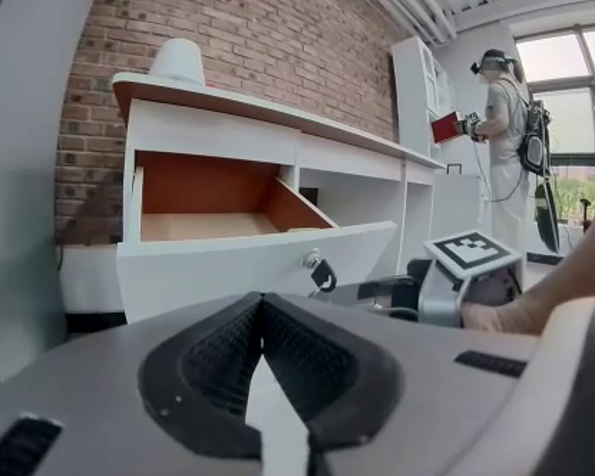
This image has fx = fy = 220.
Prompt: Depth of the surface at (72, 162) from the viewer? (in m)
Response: Roughly 0.470 metres.

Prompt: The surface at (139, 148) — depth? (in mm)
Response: Roughly 239 millimetres.

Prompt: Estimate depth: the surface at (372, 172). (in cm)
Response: Roughly 63.0 centimetres.

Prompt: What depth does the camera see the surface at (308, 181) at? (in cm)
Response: Roughly 100.1 centimetres.

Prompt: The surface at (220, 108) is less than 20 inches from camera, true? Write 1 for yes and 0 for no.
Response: 1

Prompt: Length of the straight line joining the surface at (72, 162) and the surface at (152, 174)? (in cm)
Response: Roughly 56.1 centimetres.

